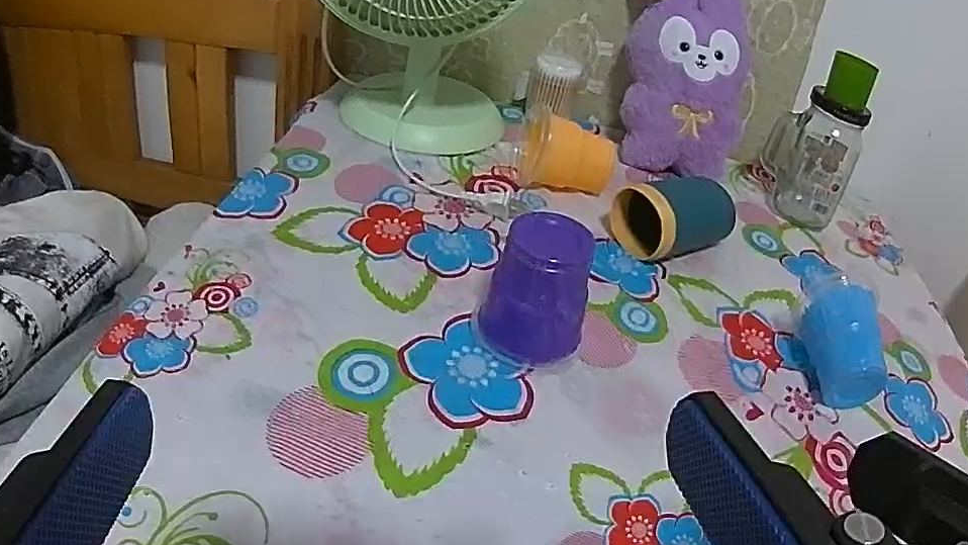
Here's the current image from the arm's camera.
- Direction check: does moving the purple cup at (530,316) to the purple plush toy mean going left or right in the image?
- right
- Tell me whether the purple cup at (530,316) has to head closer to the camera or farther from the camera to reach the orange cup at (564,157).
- farther
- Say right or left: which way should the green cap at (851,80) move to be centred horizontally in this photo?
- left
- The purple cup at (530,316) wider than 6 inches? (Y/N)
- N
